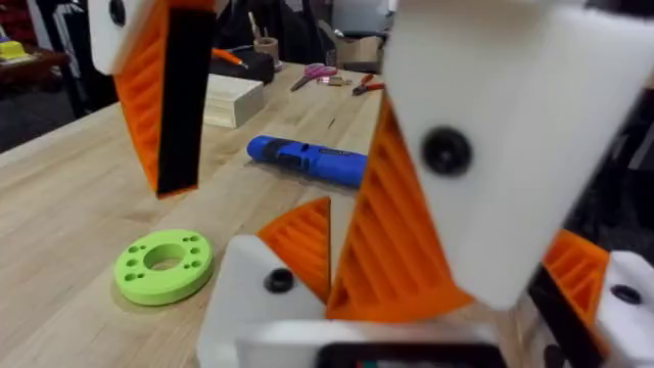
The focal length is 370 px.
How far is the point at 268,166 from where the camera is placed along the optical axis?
0.550 meters

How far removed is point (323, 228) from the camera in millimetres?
186

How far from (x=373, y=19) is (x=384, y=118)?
2120 mm

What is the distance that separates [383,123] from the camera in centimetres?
9.8

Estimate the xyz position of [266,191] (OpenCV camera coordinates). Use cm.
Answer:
(-7.7, 0.5, 49.4)

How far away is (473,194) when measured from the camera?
3.24 inches

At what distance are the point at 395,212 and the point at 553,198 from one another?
1.66 inches

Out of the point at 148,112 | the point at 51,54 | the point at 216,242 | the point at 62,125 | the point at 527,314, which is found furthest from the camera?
the point at 62,125

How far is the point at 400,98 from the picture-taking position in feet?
0.285

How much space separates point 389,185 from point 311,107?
67.0 centimetres

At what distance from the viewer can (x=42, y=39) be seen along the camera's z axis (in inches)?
125.41

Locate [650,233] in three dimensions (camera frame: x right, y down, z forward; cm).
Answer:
(140.9, 19.7, 160.7)

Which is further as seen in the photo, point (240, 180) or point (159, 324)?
point (240, 180)

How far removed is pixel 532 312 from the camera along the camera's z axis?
348 mm

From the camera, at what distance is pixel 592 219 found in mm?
1671

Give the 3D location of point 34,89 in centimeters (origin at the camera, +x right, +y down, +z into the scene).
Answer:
(-238.0, -80.8, 305.3)

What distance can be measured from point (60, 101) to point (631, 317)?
3.525m

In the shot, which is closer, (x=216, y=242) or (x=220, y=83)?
(x=216, y=242)

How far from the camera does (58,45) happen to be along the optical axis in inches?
85.06

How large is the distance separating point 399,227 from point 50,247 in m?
0.424

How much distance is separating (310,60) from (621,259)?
152.4 cm

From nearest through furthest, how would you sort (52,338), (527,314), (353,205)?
(52,338) < (527,314) < (353,205)

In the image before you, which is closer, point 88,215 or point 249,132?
point 88,215
